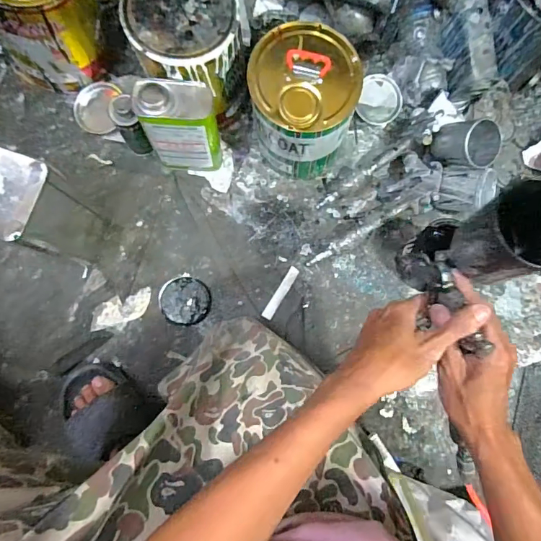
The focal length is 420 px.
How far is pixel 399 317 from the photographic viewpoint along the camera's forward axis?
37.2 cm

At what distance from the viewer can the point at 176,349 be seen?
2.449 feet

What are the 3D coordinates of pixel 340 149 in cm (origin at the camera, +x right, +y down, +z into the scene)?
(13.9, -23.5, 81.9)

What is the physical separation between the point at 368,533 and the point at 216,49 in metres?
0.623

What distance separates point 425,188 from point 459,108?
21.9cm

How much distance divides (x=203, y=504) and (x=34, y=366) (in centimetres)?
54.5

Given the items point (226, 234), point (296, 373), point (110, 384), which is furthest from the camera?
point (226, 234)

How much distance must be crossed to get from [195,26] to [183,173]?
250mm

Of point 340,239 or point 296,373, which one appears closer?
point 296,373

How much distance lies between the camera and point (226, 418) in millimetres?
522

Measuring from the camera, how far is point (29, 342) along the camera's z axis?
739 millimetres

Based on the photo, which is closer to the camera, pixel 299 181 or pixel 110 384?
pixel 110 384

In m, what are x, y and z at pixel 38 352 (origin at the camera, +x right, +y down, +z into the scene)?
(-0.380, 0.136, 0.738)

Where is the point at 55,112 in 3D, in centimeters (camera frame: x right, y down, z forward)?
(-38.0, -28.1, 80.5)

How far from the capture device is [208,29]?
0.612 meters

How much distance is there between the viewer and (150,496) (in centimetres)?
41.0

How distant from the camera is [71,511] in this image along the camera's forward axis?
1.120ft

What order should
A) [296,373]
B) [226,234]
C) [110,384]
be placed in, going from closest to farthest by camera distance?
[296,373] → [110,384] → [226,234]

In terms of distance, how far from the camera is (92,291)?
0.759 m

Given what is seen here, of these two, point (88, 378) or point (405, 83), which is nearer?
point (88, 378)

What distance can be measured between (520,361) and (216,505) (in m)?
0.679

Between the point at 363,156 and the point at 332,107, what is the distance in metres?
0.230

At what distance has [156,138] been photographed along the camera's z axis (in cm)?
67.8
